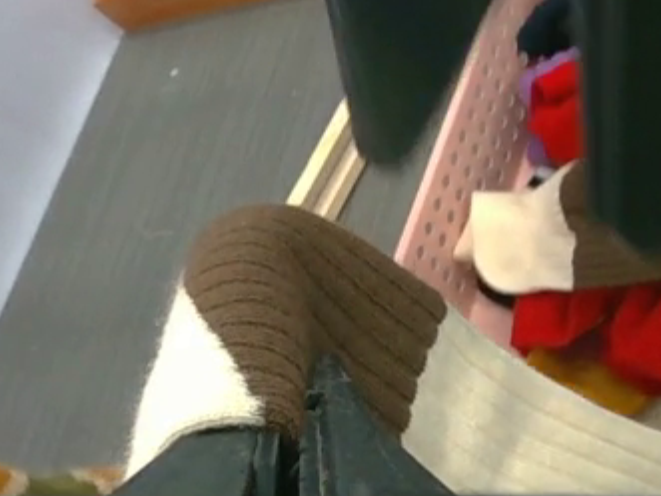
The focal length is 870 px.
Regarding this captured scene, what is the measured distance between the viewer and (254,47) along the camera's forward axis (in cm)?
76.4

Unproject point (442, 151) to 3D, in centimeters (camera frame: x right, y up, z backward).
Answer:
(6.2, 5.4, -48.5)

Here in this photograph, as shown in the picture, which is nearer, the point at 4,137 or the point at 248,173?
the point at 248,173

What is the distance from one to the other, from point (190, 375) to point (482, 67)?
1.360ft

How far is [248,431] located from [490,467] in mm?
95

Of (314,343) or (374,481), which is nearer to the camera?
(374,481)

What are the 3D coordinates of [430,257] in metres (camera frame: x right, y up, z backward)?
(0.056, -0.005, -0.490)

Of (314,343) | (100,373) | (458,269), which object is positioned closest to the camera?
(314,343)

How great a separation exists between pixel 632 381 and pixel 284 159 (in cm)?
34.6

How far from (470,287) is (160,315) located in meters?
0.274

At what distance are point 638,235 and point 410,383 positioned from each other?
60 millimetres

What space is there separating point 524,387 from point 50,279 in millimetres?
665

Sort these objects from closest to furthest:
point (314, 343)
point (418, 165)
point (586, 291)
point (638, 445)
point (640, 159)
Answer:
point (640, 159), point (314, 343), point (638, 445), point (586, 291), point (418, 165)

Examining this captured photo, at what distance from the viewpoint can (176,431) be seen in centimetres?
10.5

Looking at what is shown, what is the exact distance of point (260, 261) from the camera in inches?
5.91

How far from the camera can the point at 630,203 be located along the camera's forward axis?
0.409 ft

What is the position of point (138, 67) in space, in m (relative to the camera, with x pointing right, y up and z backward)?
(-0.191, 0.179, -0.855)

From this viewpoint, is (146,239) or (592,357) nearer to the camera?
(592,357)

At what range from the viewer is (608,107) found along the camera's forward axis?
0.120 metres

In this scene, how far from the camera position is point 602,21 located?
117 millimetres

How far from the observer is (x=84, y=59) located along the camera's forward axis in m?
0.878

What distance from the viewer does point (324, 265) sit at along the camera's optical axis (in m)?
0.162

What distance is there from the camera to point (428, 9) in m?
0.208
